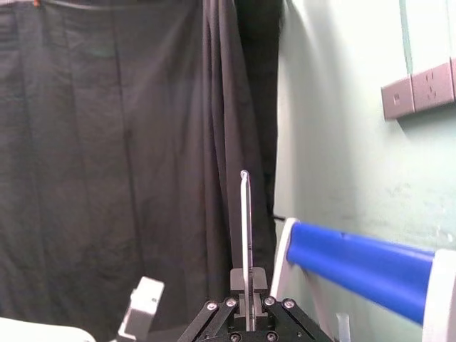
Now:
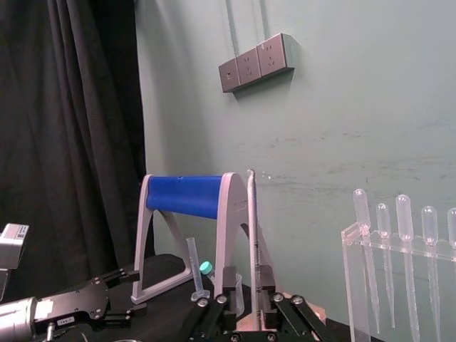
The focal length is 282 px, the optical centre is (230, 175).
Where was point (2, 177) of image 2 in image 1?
[147, 193]
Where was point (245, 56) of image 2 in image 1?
[428, 74]
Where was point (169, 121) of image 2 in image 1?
[304, 149]
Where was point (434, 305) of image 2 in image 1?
out of view
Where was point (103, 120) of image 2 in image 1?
[240, 147]
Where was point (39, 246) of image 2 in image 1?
[167, 263]
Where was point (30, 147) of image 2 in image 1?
[172, 167]
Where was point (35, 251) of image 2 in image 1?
[163, 267]
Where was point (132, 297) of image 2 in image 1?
out of view
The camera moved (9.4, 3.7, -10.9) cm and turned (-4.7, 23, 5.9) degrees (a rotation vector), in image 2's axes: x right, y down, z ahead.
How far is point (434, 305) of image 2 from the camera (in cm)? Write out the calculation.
Match in image 1: out of view, so can't triangulate
Estimated depth ≈ 31.0 cm
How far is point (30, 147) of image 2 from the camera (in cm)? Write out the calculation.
Match in image 1: (172, 167)
Lens distortion: small
With the camera's turn undone = (172, 167) rotated by (4.7, -23, -5.9) degrees = (33, 154)
Disparity in y = 154 - 147 = 7 px, too small to triangulate
Estimated depth ≈ 108.9 cm
